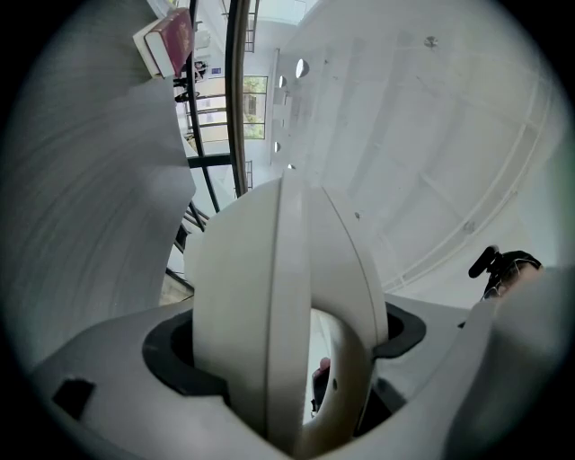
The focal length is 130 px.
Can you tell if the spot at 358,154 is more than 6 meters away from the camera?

no

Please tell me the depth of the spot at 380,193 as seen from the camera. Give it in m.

2.660 meters

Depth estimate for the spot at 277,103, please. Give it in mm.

4727 millimeters

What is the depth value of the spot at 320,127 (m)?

4.199 meters

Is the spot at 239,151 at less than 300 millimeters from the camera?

no

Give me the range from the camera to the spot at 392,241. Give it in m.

2.457 meters

